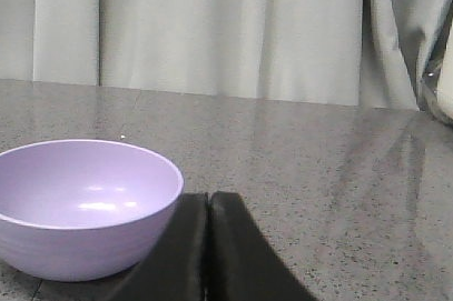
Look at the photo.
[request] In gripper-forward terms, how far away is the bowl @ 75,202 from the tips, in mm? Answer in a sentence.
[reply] To be level with the bowl @ 75,202, the gripper must still advance 253 mm.
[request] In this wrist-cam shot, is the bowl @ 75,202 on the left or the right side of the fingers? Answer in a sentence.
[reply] The side of the gripper that the bowl @ 75,202 is on is the left.
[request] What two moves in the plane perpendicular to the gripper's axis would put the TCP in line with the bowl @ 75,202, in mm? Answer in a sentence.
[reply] The alignment correction needed for the bowl @ 75,202 in the gripper's own frame is 97 mm to the left and 150 mm down.
